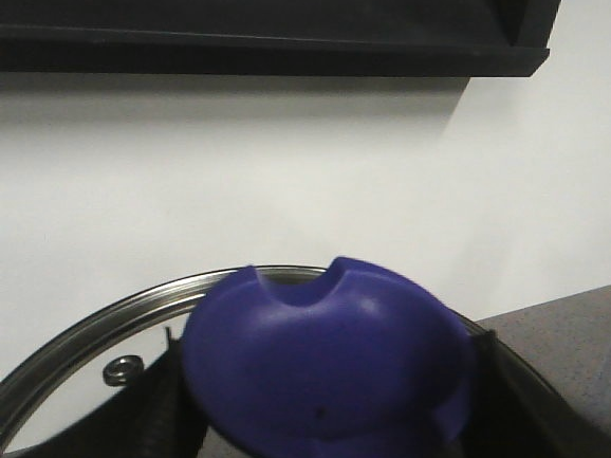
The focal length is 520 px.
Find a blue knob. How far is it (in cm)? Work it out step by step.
Pixel: (334, 377)
Edges: (186, 325), (470, 406)
Span in pixels = √((470 - 186)² + (406 - 325)²) = 295 px
Actual span ≈ 5.8 cm
Depth = focal length · actual span / span in pixels = 520 · 5.8 / 295 = 10.2 cm
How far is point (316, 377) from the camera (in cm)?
10.9
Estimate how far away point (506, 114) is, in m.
0.506
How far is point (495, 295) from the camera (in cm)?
62.5
